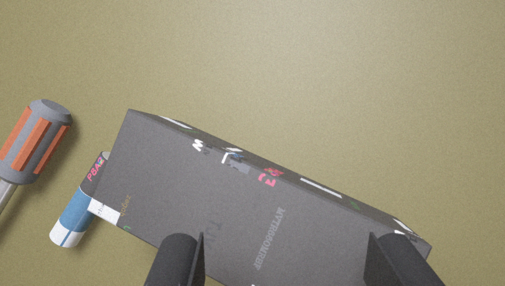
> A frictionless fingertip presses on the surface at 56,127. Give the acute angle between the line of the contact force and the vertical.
approx. 70 degrees
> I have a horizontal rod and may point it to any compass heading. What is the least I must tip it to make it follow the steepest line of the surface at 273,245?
approx. 0 degrees
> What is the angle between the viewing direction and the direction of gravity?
approx. 12 degrees
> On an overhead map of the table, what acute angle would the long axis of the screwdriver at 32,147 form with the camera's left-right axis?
approx. 55 degrees
